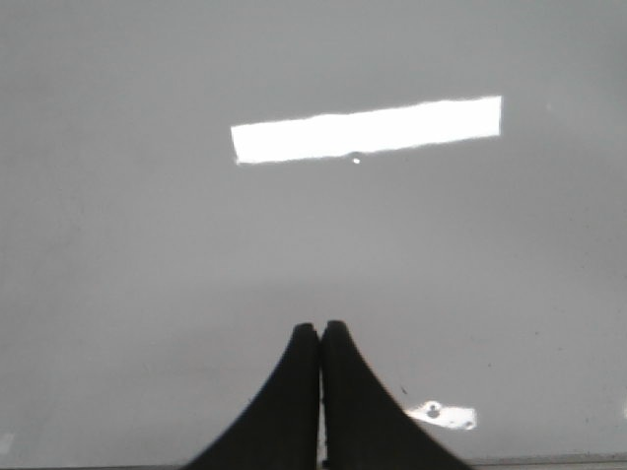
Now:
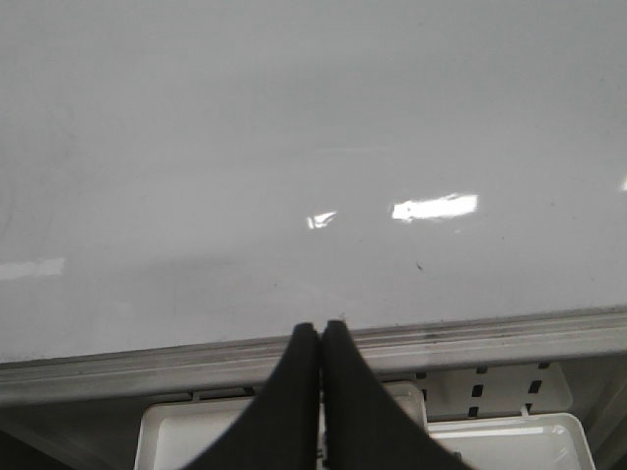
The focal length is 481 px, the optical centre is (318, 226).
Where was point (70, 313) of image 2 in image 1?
[22, 417]
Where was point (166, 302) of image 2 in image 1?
[128, 413]
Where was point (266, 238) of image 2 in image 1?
[247, 351]
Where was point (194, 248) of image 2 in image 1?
[171, 356]
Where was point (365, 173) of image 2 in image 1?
[353, 293]
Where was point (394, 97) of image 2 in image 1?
[385, 226]
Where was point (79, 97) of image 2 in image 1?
[96, 202]
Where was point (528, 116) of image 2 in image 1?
[510, 255]
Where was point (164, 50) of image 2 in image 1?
[183, 170]
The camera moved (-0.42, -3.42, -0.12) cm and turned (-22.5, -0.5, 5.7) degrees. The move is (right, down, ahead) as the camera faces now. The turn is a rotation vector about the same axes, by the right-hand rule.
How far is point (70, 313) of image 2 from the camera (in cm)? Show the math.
In image 1: (22, 417)
Lens distortion: small
Without the rotation = (22, 417) rotated by (22.5, 0.5, -5.7) degrees = (61, 244)
Disparity in y = 244 − 313 = -69 px
Pixels from centre = 244 − 226 = 18 px
Depth = (focal length × move down − pixels from centre × move ahead) / disparity = (481 × (-3.42) − 18 × (-0.12)) / (-69) = (-1645.02 − (-2.16)) / (-69) = -1642.86 / (-69) = 23.8 cm
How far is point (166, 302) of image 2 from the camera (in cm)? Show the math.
In image 1: (128, 413)
Lens distortion: small
Without the rotation = (128, 413) rotated by (22.5, 0.5, -5.7) degrees = (156, 232)
Disparity in y = 232 − 302 = -70 px
Pixels from centre = 232 − 226 = 6 px
Depth = (focal length × move down − pixels from centre × move ahead) / disparity = (481 × (-3.42) − 6 × (-0.12)) / (-70) = (-1645.02 − (-0.72)) / (-70) = -1644.3 / (-70) = 23.5 cm
